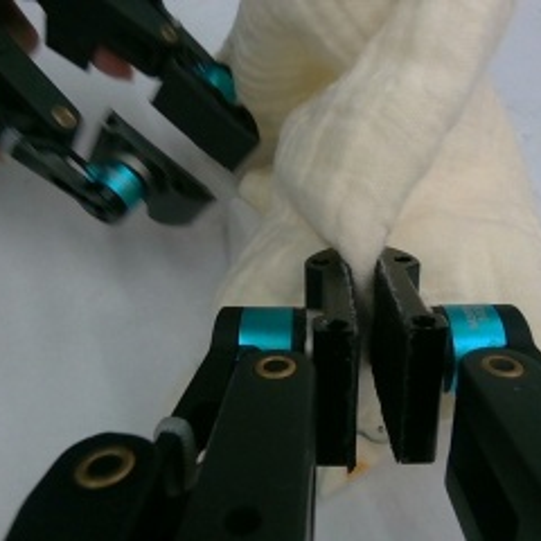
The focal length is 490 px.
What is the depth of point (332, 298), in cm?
8.7
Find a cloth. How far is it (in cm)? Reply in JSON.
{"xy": [388, 167], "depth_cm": 10.1}
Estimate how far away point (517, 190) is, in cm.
15.5
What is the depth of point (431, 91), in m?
0.095
